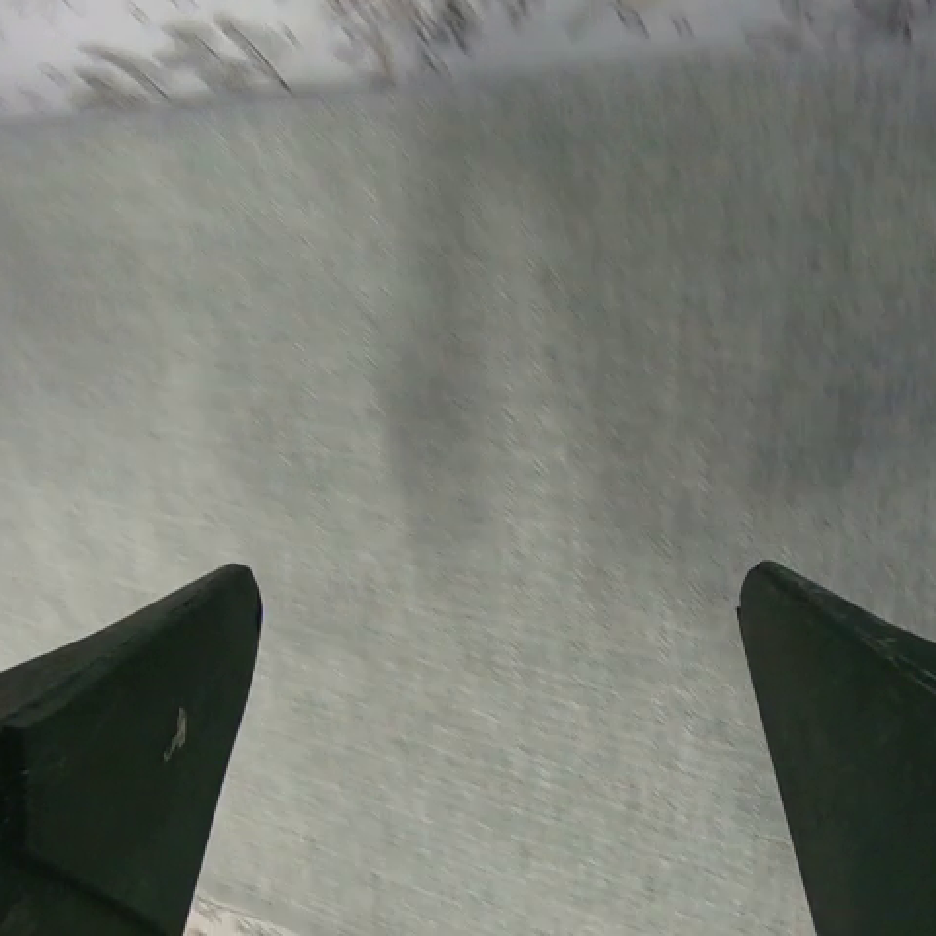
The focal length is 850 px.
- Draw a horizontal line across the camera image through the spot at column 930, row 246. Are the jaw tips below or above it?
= below
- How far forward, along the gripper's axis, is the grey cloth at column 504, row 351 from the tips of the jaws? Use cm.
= 5.1
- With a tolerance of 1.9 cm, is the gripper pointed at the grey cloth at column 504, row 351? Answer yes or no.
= yes
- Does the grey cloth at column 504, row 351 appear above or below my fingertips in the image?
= above
